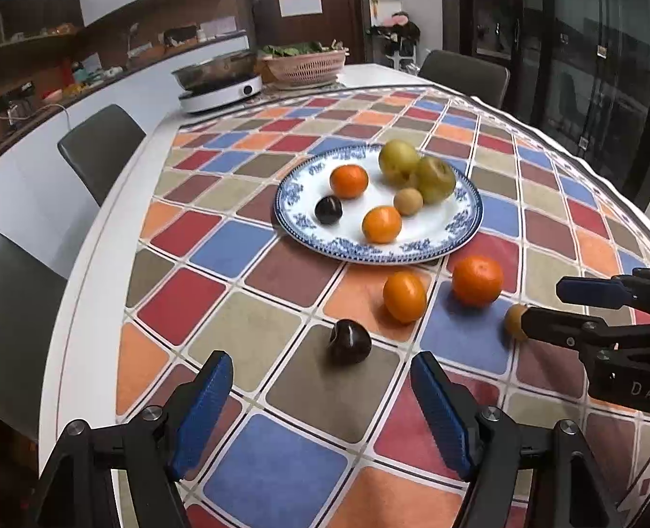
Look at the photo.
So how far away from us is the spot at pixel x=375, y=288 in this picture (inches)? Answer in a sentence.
Seen from the camera, the spot at pixel x=375, y=288 lies at a depth of 8.8 inches.
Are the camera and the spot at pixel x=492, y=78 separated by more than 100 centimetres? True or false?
false
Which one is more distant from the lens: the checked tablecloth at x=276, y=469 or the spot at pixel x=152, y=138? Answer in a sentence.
From the camera's viewpoint, the farther of the checked tablecloth at x=276, y=469 and the spot at pixel x=152, y=138 is the spot at pixel x=152, y=138.
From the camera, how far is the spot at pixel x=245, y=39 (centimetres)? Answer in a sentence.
The spot at pixel x=245, y=39 is at a depth of 138.3 centimetres.
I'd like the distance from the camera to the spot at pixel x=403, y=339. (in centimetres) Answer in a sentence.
Seen from the camera, the spot at pixel x=403, y=339 lies at a depth of 19.0 centimetres.
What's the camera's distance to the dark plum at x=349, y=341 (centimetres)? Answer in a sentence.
The distance from the camera to the dark plum at x=349, y=341 is 16.9 centimetres.
